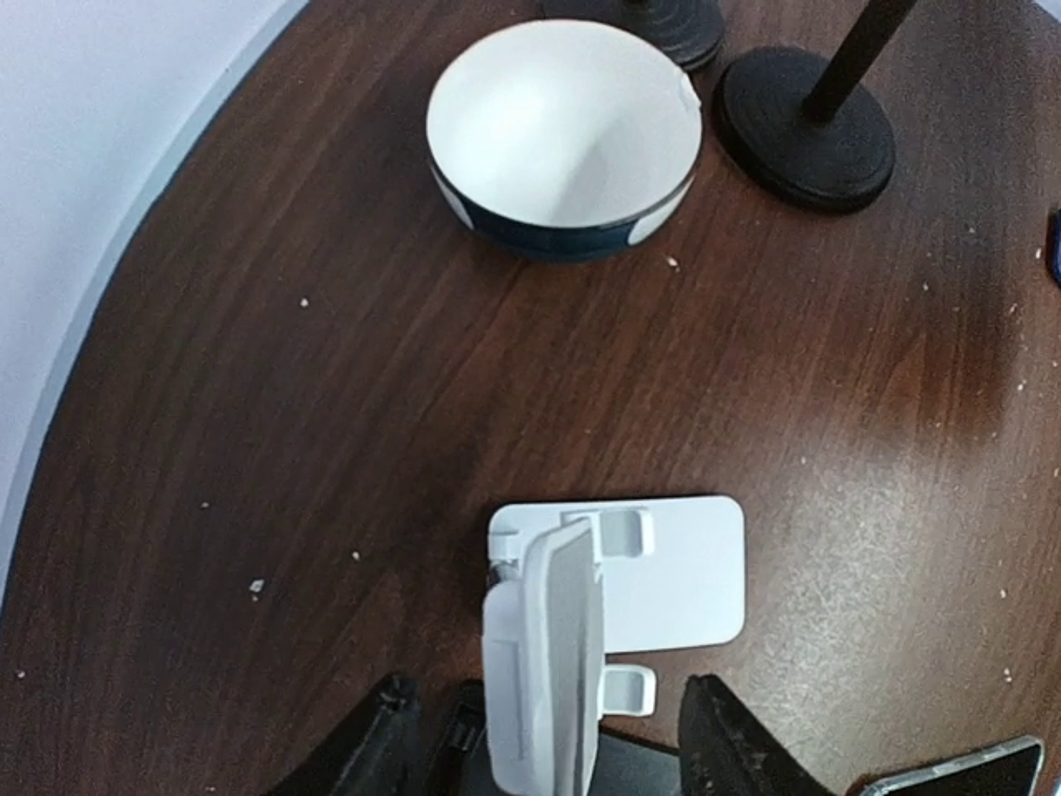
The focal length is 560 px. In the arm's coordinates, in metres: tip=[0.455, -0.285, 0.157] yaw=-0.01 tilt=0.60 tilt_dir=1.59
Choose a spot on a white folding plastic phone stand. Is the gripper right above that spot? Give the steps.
White folding plastic phone stand: at (620, 576)
Spot straight below the gripper: (551, 704)
Error right in the image ≈ 0.027 m
Error up in the image ≈ 0.009 m
Image right, in the arm's axes = (cos(yaw), sin(yaw)) = (cos(-0.01), sin(-0.01)) = (1.000, -0.010)
Image up, in the arm's axes = (-sin(yaw), cos(yaw)) = (0.010, 1.000)
Move = error right × image right + error up × image up = 0.027 × (1.000, -0.010) + 0.009 × (0.010, 1.000) = (0.027, 0.009) m
New position = tip + move = (0.455, -0.285) + (0.027, 0.009) = (0.482, -0.276) m
Length of the move = √(0.027² + 0.009²) = 0.028 m
Lined up (within 0.02 m)? 0.028 ≥ 0.02, so no
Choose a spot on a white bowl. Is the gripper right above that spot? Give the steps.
White bowl: at (566, 128)
Spot straight below the gripper: (551, 704)
Error right in the image ≈ 0.004 m
Error up in the image ≈ 0.193 m
Image right, in the arm's axes = (cos(yaw), sin(yaw)) = (cos(-0.01), sin(-0.01)) = (1.000, -0.010)
Image up, in the arm's axes = (-sin(yaw), cos(yaw)) = (0.010, 1.000)
Move = error right × image right + error up × image up = 0.004 × (1.000, -0.010) + 0.193 × (0.010, 1.000) = (0.006, 0.193) m
New position = tip + move = (0.455, -0.285) + (0.006, 0.193) = (0.461, -0.092) m
Length of the move = √(0.006² + 0.193²) = 0.193 m
Lined up (within 0.02 m)? 0.193 ≥ 0.02, so no
